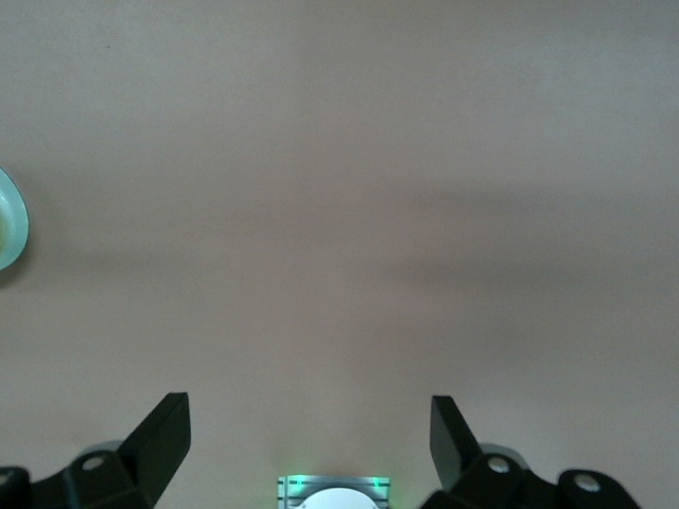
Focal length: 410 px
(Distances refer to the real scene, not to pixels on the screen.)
- Distance (the spot at pixel [100, 50], the spot at pixel [543, 161]): 21.9 inches.
- nearer of the spot at pixel [543, 161] and the spot at pixel [453, 352]: The spot at pixel [543, 161].
- sensor-to-spot at pixel [576, 256] distance: 22.6 inches.
- camera-to-spot at pixel [337, 366] distance: 24.6 inches.
- sensor-to-spot at pixel [397, 286] distance: 22.9 inches.
- the spot at pixel [332, 47] → the spot at pixel [576, 256] length: 17.0 inches.
- distance from the spot at pixel [337, 366] to the spot at pixel [453, 352]: 7.0 inches.
